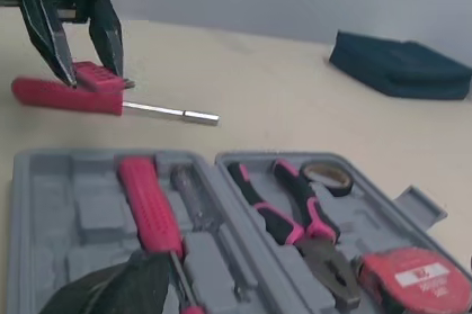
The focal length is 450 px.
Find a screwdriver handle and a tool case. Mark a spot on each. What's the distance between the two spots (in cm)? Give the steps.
Screwdriver handle: at (159, 230), depth ≈ 25.8 cm
Tool case: at (73, 229), depth ≈ 26.1 cm
Gap across the image ≈ 5.1 cm
Depth gap = 26.1 − 25.8 = 0.3 cm
Straight-line distance = √(gap across the image² + depth gap²) = √(5.1² + 0.3²) = 5.1 cm
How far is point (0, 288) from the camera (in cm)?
22.1
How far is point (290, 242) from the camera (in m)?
0.287
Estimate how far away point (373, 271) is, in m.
0.270
